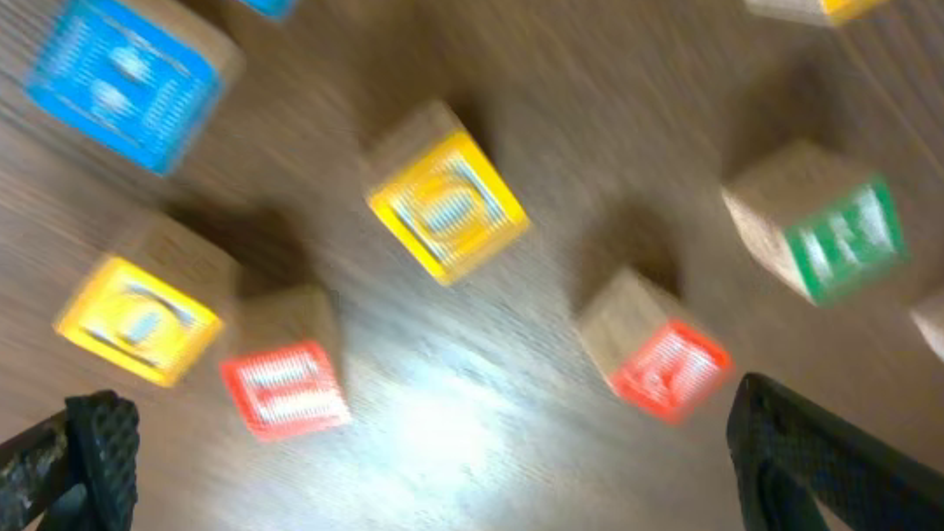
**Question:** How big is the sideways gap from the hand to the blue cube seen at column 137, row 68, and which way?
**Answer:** 59 millimetres to the left or so.

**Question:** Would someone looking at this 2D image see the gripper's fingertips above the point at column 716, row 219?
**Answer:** No.

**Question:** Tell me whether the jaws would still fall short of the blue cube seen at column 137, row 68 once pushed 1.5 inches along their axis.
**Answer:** yes

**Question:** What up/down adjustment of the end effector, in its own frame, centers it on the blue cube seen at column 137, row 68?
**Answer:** Move the gripper 48 millimetres up.

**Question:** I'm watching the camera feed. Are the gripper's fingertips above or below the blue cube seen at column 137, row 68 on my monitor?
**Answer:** The gripper's fingertips appear below the blue cube seen at column 137, row 68 in the photo.

